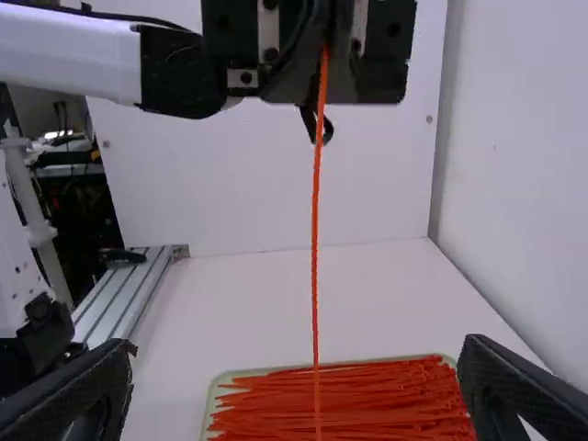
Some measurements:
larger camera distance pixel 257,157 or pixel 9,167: Pixel 9,167
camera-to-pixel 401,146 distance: 0.847m
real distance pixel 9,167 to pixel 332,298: 0.959m
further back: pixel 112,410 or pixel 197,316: Pixel 197,316
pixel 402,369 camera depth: 0.530m
